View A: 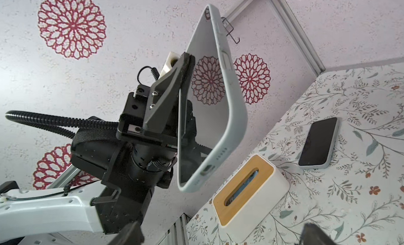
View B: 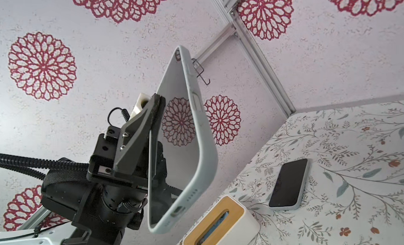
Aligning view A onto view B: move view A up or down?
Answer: down
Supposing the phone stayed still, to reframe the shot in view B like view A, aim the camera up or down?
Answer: down
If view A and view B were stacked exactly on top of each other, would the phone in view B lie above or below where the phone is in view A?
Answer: below
